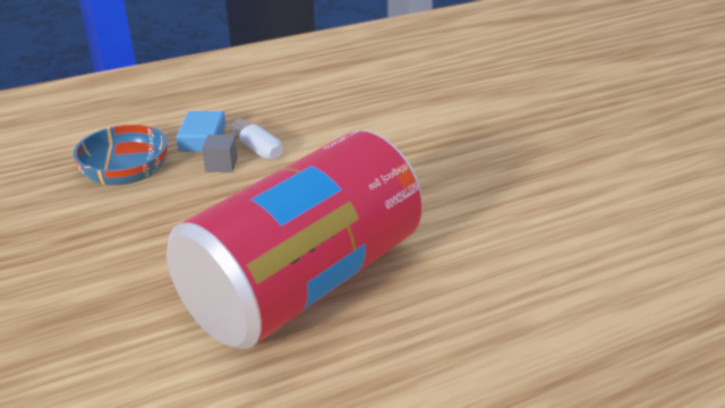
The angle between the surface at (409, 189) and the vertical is 26 degrees.
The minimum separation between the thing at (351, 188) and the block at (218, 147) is 8.1 cm.
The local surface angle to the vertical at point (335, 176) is 71 degrees.
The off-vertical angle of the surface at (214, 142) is 90 degrees.
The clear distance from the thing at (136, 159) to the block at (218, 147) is 2.6 cm.
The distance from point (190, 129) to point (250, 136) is 4.2 cm.
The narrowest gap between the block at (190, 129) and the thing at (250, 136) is 0.6 cm.
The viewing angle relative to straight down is 55 degrees.
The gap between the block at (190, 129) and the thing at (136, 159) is 0.6 cm.
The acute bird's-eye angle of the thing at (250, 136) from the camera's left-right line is 50 degrees.
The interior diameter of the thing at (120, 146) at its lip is 5.5 cm.
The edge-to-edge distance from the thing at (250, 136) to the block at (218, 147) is 1.0 cm.
